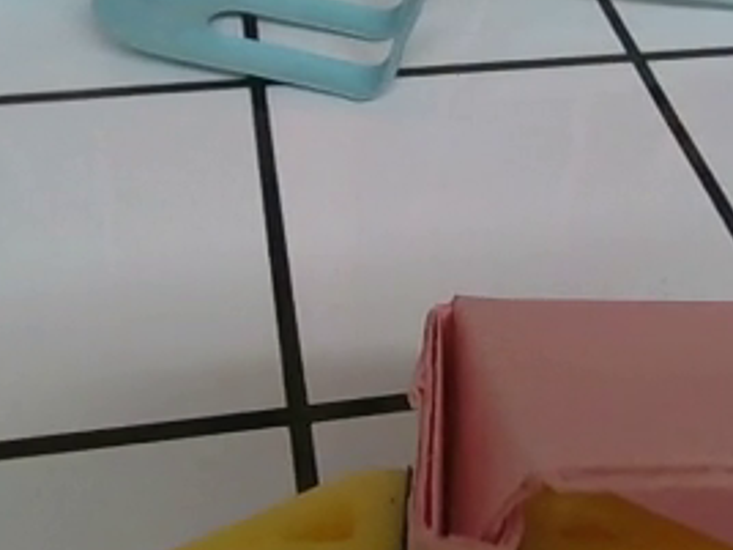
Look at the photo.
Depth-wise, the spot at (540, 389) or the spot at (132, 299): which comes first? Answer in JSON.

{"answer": "spot at (540, 389)"}

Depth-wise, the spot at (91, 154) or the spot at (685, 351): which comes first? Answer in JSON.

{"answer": "spot at (685, 351)"}

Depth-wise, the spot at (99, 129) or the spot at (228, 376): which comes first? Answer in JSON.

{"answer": "spot at (228, 376)"}

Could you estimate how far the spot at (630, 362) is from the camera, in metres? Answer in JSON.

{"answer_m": 0.088}

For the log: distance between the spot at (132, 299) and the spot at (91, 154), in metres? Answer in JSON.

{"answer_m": 0.046}

